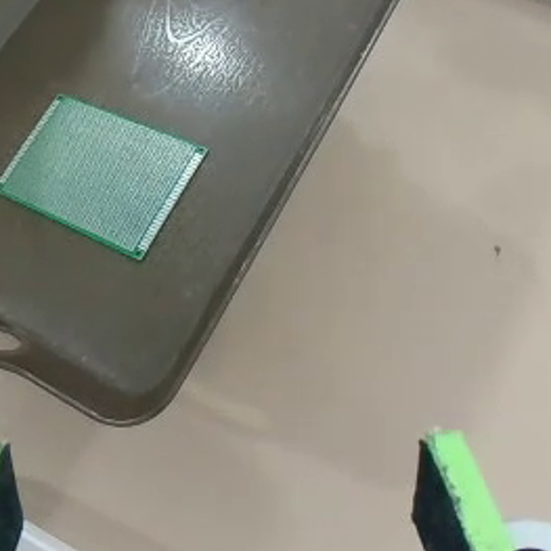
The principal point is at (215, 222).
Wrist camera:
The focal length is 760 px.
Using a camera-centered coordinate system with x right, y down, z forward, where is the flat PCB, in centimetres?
(-7.4, -3.2, 48.8)
